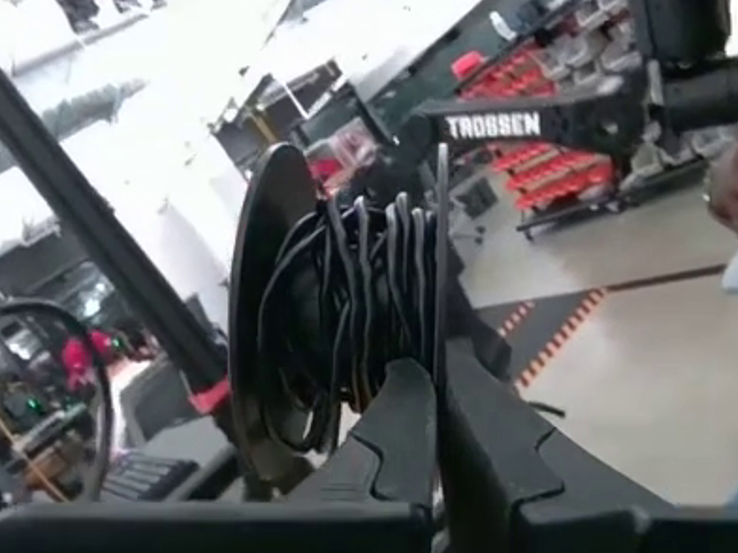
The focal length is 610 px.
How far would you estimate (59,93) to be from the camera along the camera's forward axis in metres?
4.272

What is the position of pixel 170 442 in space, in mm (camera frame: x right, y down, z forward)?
(-396, 332, 1223)

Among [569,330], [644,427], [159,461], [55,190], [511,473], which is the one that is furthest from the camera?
[569,330]

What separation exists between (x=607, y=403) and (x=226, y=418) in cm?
185.5

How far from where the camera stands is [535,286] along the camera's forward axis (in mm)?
3514

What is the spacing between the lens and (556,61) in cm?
343.1

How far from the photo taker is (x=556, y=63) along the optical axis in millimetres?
3436

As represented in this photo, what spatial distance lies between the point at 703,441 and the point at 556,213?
2533 mm

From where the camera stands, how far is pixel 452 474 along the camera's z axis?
8.2 cm

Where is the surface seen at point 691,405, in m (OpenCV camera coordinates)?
(0.996, 0.397, 1.847)

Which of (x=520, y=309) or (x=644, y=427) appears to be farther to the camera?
(x=520, y=309)

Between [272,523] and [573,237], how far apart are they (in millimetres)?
4016

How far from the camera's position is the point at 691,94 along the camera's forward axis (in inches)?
12.98

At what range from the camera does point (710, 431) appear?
5.588 ft

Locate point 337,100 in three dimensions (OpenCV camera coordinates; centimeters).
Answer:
(-26.5, -151.7, 525.6)

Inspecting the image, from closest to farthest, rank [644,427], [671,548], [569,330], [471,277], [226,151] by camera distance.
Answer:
[671,548] → [644,427] → [569,330] → [471,277] → [226,151]

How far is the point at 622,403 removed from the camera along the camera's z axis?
2073 mm

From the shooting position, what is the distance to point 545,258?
384.0cm

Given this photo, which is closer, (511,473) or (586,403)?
(511,473)

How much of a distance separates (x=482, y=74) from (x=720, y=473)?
2944 millimetres

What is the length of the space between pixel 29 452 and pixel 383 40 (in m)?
4.024

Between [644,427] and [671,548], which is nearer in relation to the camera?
[671,548]

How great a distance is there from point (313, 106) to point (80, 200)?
4912 mm
